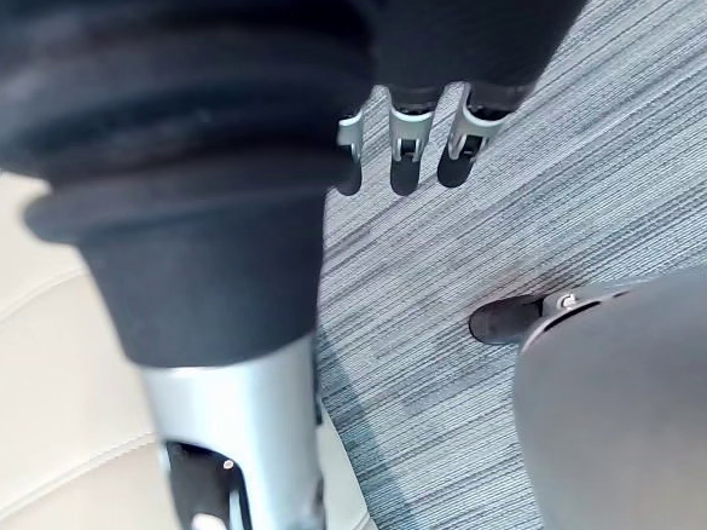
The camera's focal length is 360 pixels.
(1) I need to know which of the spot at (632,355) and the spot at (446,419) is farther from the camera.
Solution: spot at (446,419)
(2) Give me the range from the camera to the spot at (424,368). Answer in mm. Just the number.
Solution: 562
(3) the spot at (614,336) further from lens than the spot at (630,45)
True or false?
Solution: False.
